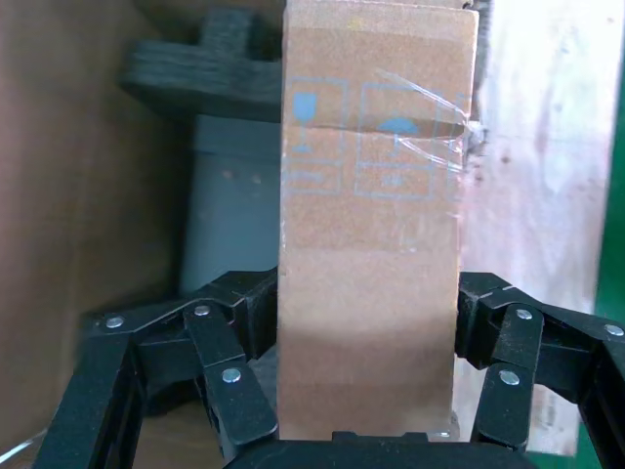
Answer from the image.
Distance of pixel [361, 312] from the lens (inches)?
=> 4.7 in
depth from camera for the box at pixel [371, 225]
(in inches)
=> 4.6 in
At what distance from the camera does pixel [238, 228] appear (inches)?
=> 19.7 in
Need depth of pixel [311, 88] from the camera. (in inches)
=> 4.5 in
